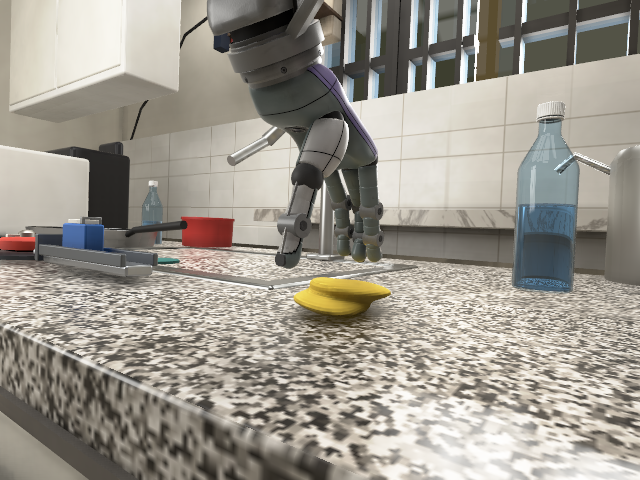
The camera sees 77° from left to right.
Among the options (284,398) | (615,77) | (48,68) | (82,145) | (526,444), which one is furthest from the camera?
(82,145)

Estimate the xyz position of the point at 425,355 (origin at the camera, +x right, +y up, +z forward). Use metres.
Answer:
(0.063, -0.069, 0.240)

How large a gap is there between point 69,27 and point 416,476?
2.07 metres

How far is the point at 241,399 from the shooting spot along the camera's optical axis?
0.17 meters

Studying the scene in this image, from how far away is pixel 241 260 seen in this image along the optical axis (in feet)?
2.84

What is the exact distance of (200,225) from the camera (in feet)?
4.36

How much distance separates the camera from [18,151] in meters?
1.40

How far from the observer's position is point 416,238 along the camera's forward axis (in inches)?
58.31

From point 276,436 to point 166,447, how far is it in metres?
0.06

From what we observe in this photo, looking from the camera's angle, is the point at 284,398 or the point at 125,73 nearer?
the point at 284,398

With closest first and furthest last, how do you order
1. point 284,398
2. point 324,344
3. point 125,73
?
point 284,398 < point 324,344 < point 125,73

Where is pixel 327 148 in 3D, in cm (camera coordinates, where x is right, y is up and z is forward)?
(0.5, 6.2, 27.1)

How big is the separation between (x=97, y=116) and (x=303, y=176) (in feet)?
9.93

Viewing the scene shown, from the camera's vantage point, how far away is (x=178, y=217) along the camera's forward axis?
2.28m

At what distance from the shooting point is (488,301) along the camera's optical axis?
17.70 inches

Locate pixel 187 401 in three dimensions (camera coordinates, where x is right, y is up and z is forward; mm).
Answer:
(-55, -67, 166)

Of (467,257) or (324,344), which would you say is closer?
(324,344)

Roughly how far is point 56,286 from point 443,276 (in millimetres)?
569

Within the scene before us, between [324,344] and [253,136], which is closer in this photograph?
[324,344]

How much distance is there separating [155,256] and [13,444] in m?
0.26

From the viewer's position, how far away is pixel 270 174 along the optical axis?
6.189 ft

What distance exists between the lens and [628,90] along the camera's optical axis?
1130 millimetres

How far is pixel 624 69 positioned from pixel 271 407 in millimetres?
1425
